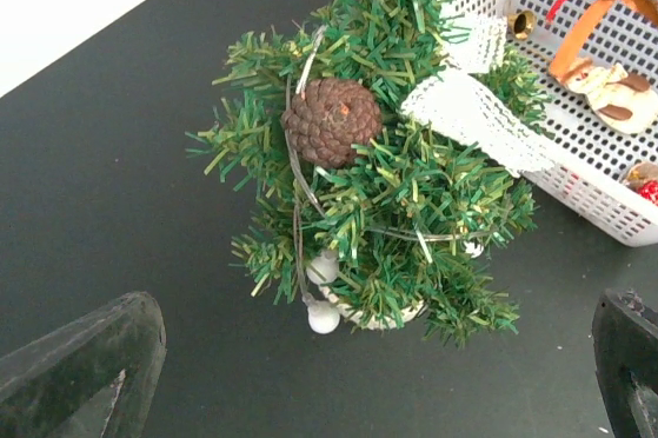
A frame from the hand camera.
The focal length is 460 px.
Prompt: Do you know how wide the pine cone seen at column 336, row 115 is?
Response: It measures about 1.5 inches.

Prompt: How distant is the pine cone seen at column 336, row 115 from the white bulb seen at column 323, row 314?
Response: Around 4.0 inches.

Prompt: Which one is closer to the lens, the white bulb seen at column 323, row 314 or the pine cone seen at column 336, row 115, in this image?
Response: I'd say the pine cone.

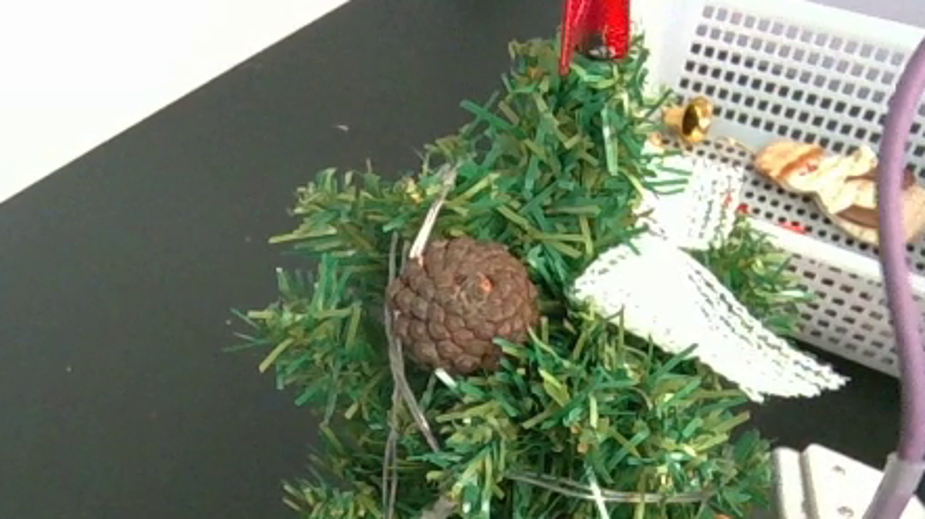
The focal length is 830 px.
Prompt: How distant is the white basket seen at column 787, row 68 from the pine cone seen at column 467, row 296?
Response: Around 21.2 inches.

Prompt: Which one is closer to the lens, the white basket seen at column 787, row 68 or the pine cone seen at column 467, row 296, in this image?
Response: I'd say the pine cone.

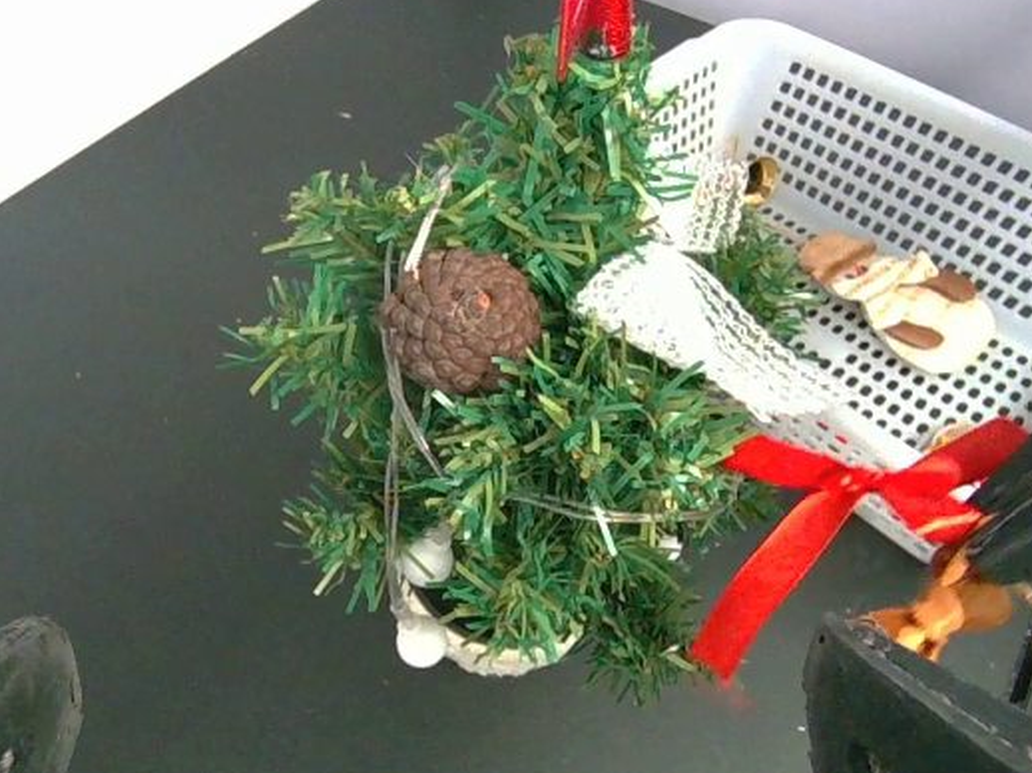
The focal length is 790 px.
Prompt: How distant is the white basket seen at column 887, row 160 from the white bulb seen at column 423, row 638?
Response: Around 19.0 inches.

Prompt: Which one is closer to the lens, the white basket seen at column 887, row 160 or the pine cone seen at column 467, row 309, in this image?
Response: I'd say the pine cone.

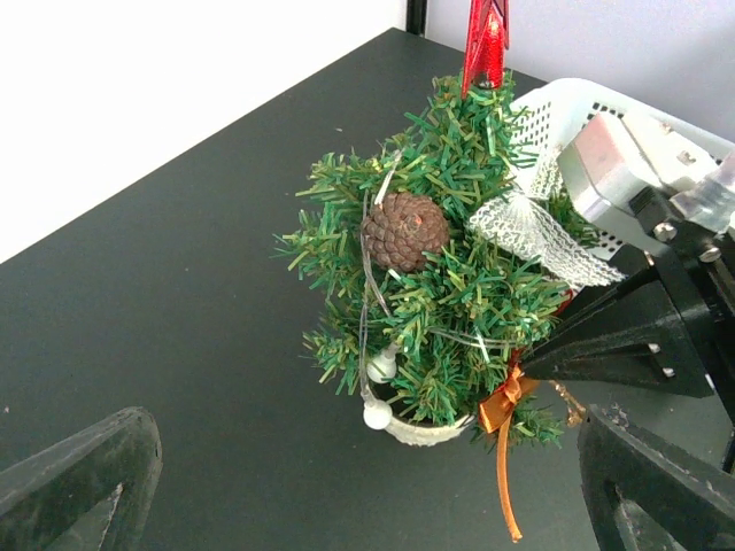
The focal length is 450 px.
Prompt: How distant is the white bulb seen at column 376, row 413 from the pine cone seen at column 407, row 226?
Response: Around 4.1 inches.

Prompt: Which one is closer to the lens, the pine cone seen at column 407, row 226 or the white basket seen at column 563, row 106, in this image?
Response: I'd say the pine cone.

